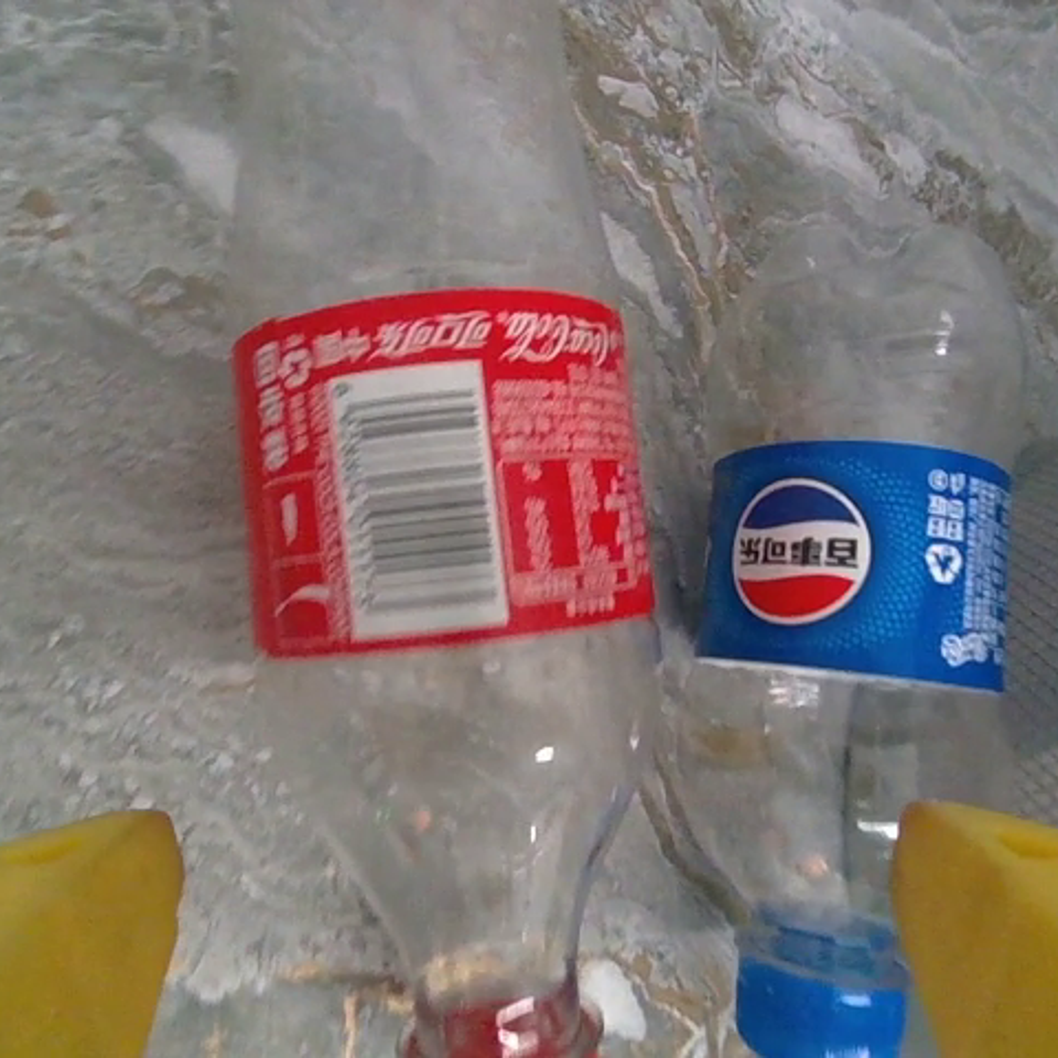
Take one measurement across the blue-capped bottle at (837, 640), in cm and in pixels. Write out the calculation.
True size: about 5.5 cm
Endpoints: (698, 636), (1005, 646)
Apparent size = sqrt((1005 - 698)^2 + (646 - 636)^2) = 307 px
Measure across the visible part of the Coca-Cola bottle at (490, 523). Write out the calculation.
True size: about 5.6 cm
Endpoints: (250, 537), (642, 515)
Apparent size = sqrt((642 - 250)^2 + (537 - 515)^2) = 393 px
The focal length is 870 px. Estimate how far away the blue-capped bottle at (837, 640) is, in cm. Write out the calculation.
Depth = focal length * true size / apparent size = 870 * 5.5 / 307 = 15.6 cm
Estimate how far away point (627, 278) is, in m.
0.198
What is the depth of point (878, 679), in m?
0.151
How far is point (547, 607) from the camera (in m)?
0.112
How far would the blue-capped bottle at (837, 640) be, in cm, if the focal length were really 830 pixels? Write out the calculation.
Depth = focal length * true size / apparent size = 830 * 5.5 / 307 = 14.9 cm
